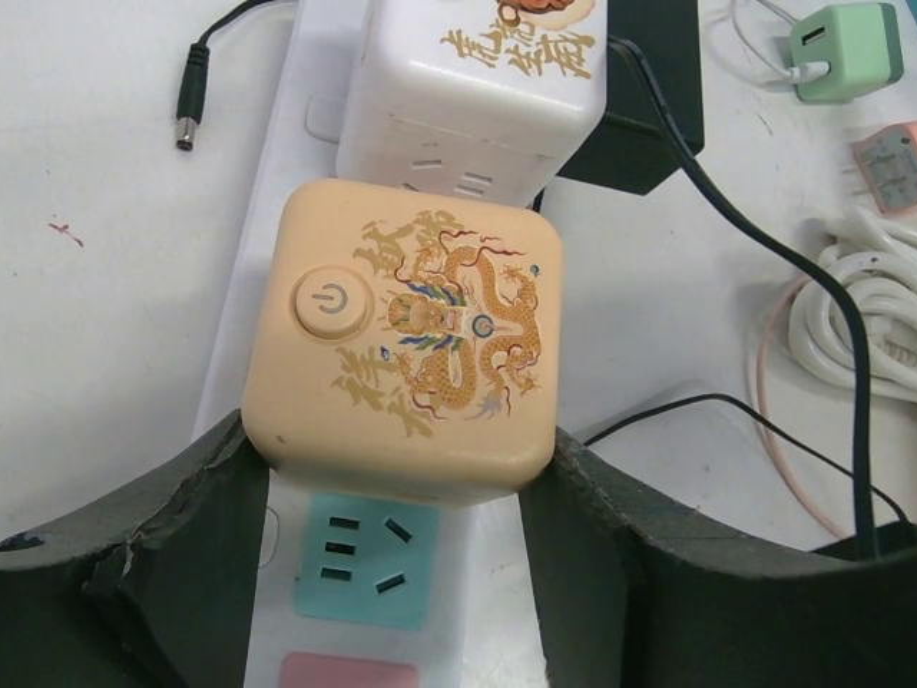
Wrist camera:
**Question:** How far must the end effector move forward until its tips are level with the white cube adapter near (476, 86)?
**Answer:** approximately 5 centimeters

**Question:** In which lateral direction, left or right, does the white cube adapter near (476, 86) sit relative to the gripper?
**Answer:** right

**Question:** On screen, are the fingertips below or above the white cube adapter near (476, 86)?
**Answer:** below

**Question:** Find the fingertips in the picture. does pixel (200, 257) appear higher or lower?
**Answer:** higher

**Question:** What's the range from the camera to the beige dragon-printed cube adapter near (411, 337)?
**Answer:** approximately 11 centimeters

